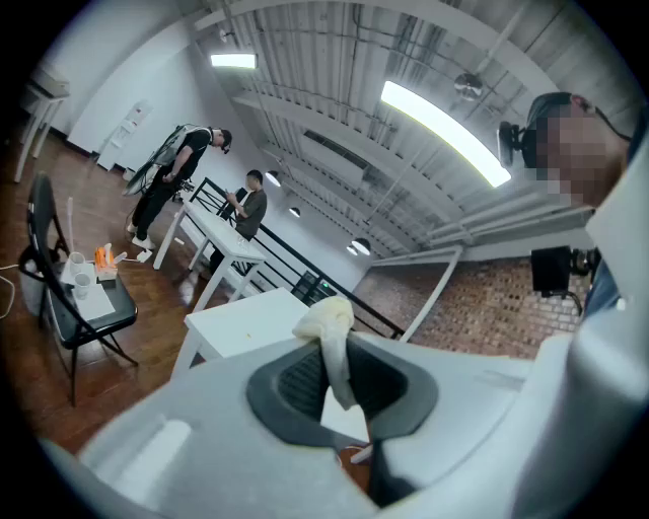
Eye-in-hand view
Distance of point (216, 280) relative to point (280, 127) in centimeters? Answer in JSON.
=> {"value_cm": 356}
Distance of point (444, 330) relative to point (304, 249) in centimeters? Answer in JSON.
=> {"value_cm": 396}
Distance of point (403, 216) relative to point (451, 293) in centimeters? Answer in JSON.
=> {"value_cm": 173}
closest to cam between point (401, 139) and point (280, 127)? Answer in JSON.
=> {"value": "point (401, 139)"}
Say the depth of point (444, 330). Answer in centimeters. Answer in JSON.
=> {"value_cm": 144}
Point (403, 216) — depth in centimeters? Answer in JSON.
=> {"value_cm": 281}
